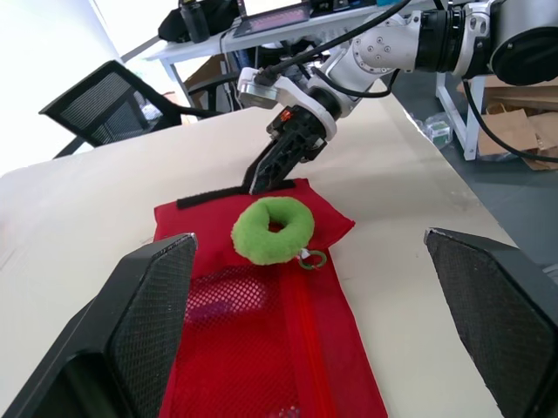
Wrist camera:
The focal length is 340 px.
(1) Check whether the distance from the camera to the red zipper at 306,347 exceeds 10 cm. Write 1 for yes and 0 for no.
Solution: 1
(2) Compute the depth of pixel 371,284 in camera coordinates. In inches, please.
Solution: Approximately 11.5 in
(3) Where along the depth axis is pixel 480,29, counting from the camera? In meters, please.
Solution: Approximately 0.288 m
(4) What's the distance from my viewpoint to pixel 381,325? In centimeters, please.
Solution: Approximately 26.2 cm
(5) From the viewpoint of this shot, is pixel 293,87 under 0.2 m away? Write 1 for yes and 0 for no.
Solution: 0
